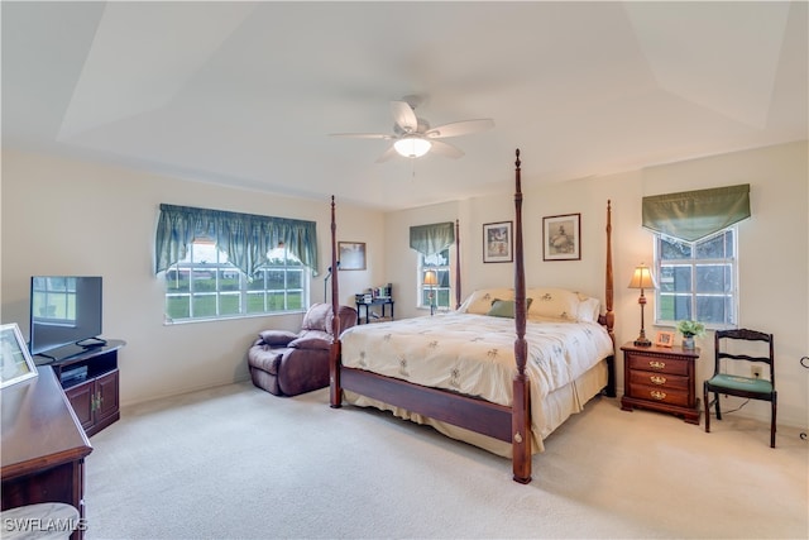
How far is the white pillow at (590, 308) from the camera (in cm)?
403.1
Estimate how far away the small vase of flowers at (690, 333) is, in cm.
343.2
